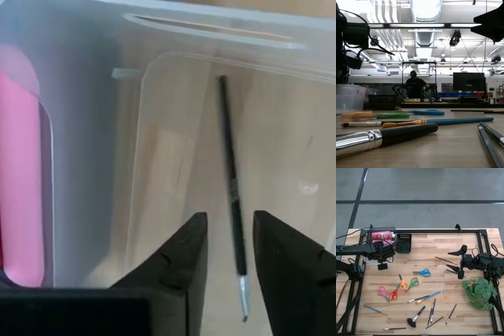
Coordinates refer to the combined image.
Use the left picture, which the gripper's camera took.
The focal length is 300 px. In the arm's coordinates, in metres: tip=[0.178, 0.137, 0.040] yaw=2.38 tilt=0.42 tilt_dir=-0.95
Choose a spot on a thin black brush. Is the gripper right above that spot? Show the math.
Thin black brush: at (230, 162)
Where the gripper would land: (263, 181)
Gap right in the picture ≈ -0.019 m
Gap up in the picture ≈ 0.008 m
Picture right, in the arm's axes = (cos(yaw), sin(yaw)) = (cos(2.38), sin(2.38)) = (-0.724, 0.690)
Picture up, in the arm's axes = (-sin(yaw), cos(yaw)) = (-0.690, -0.724)
Move = gap right × picture right + gap up × picture up = -0.019 × (-0.724, 0.690) + 0.008 × (-0.690, -0.724) = (0.008, -0.019) m
Goal = tip + move = (0.178, 0.137) + (0.008, -0.019) = (0.186, 0.118) m
Distance to move = √(0.008² + (-0.019)²) = 0.021 m
Lined up (within 0.02 m)? 0.021 ≥ 0.02, so no
